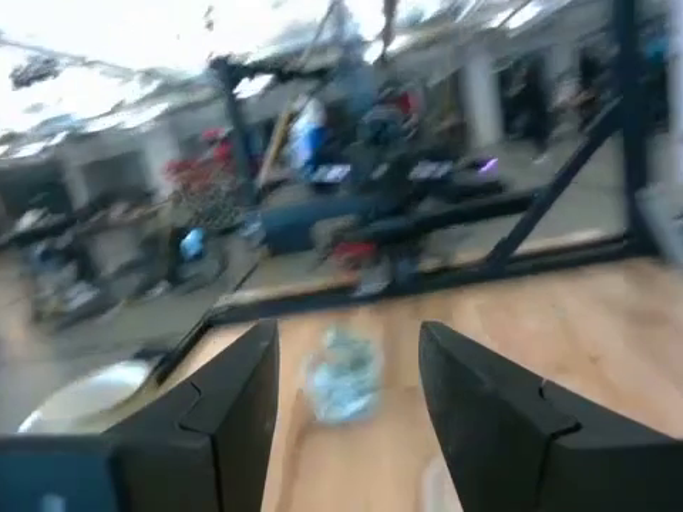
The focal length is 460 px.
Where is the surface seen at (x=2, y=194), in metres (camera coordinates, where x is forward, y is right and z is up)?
(3.408, -2.667, 0.487)

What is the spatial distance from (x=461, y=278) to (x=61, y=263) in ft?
11.565

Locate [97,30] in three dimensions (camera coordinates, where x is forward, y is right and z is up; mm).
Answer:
(3355, -1853, 1711)

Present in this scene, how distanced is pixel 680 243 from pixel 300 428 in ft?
1.760

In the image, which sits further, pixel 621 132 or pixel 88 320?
pixel 88 320

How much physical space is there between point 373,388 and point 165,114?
369.9cm

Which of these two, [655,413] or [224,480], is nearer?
[224,480]

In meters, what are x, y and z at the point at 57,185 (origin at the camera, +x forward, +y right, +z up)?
(3.486, -2.256, 0.559)

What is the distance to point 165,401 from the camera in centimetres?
6.6

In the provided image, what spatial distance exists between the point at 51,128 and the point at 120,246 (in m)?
1.127

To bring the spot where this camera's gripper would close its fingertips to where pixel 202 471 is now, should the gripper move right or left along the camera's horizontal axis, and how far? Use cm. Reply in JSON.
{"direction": "left", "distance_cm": 1.8}

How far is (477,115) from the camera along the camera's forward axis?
3.628 meters

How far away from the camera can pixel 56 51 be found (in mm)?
3331

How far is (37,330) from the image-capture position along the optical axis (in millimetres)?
3022

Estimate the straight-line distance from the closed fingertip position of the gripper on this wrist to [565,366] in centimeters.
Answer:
35.2

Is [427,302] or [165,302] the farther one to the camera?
[165,302]

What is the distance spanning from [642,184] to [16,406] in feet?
8.678

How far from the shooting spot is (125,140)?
3.555 m

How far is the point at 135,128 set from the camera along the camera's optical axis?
11.679 ft

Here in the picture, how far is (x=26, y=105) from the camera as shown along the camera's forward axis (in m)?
3.431

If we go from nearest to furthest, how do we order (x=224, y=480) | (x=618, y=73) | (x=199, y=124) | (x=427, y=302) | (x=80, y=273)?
(x=224, y=480), (x=427, y=302), (x=618, y=73), (x=80, y=273), (x=199, y=124)

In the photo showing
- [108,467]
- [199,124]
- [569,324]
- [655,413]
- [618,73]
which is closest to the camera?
[108,467]

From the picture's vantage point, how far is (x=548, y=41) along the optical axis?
3.467 meters

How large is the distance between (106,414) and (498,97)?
3.765m

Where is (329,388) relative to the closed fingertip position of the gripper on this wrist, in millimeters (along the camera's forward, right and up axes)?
(338, -15, -110)

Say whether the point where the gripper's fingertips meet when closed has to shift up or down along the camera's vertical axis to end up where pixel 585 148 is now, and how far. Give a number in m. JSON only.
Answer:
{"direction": "up", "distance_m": 0.169}

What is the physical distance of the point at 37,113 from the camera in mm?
3467
